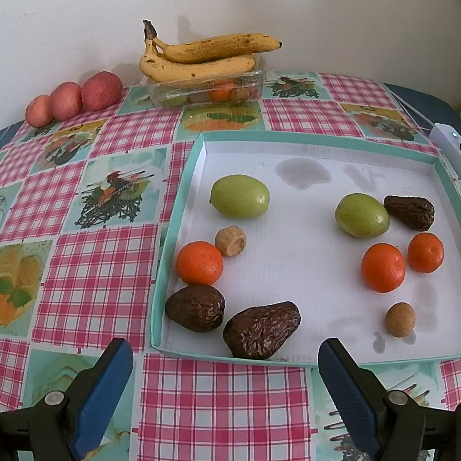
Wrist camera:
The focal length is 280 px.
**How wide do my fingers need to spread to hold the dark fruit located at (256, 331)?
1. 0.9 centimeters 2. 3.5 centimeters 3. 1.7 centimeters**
2.

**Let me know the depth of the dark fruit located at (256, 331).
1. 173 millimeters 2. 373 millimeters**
1.

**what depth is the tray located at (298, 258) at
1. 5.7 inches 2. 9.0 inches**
2.

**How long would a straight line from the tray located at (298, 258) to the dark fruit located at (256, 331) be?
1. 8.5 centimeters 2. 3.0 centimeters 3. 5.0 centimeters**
1.

